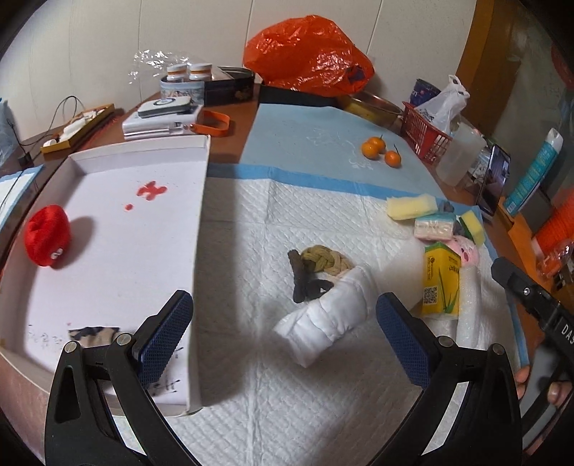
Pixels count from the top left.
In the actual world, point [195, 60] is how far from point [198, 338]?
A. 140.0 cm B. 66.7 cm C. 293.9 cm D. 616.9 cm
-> B
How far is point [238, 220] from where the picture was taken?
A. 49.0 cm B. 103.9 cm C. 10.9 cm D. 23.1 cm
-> D
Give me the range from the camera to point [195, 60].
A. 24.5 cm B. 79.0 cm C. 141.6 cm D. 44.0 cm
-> D
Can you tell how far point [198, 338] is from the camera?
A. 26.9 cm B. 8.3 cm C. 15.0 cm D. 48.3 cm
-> C
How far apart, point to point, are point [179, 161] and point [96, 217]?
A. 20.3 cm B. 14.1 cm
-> B
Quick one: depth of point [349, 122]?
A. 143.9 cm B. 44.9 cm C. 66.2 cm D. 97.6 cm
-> B
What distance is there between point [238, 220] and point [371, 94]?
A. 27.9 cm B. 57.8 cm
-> B
